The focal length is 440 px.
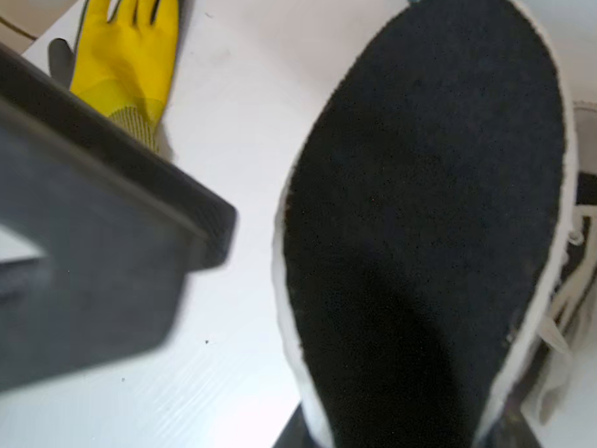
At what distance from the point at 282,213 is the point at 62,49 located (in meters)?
0.458

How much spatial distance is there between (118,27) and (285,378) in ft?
1.153

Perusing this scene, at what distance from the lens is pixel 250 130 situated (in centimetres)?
36.4

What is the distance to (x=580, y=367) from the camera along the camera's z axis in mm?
221

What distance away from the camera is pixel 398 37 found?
109mm

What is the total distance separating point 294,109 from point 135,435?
0.233m

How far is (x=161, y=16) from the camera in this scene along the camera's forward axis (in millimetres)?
438

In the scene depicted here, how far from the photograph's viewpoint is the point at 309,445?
0.274ft

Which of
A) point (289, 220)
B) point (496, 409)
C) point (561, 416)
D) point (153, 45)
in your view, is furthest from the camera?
point (153, 45)

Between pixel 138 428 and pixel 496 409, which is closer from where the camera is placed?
pixel 496 409

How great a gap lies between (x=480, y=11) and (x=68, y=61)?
0.463m

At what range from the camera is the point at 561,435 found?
21.8cm

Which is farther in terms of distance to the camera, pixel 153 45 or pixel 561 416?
pixel 153 45

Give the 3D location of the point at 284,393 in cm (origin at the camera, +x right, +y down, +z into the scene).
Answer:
(-0.5, 9.5, 28.9)

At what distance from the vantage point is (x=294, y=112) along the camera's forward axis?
13.83 inches

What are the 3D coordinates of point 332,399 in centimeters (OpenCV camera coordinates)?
(0.8, 3.1, 8.9)

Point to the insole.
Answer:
[429, 195]

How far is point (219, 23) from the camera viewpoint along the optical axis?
1.380ft
